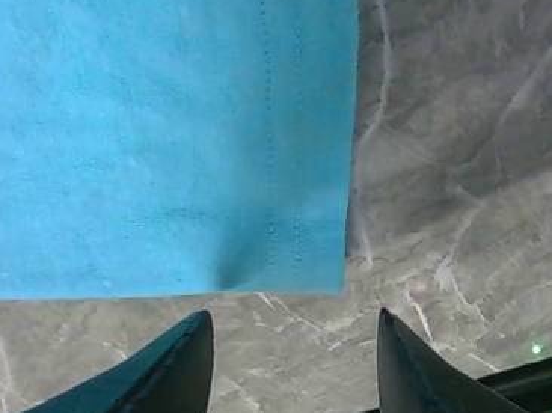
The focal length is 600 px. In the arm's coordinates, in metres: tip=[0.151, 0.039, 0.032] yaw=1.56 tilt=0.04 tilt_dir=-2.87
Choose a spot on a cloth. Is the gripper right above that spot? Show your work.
Cloth: at (88, 95)
Where the gripper would land: (296, 252)
Gap right in the picture ~ -0.044 m
Gap up in the picture ~ 0.052 m
Picture right, in the arm's axes = (cos(yaw), sin(yaw)) = (cos(1.56), sin(1.56)) = (0.011, 1.000)
Picture up, in the arm's axes = (-sin(yaw), cos(yaw)) = (-1.000, 0.011)
Move = gap right * picture right + gap up * picture up = -0.044 * (0.011, 1.000) + 0.052 * (-1.000, 0.011) = (-0.052, -0.043) m
Goal = tip + move = (0.151, 0.039) + (-0.052, -0.043) = (0.099, -0.004) m
Length of the move = sqrt((-0.052)**2 + (-0.043)**2) = 0.067 m
Lined up (within 0.02 m)? 0.067 >= 0.02, so no
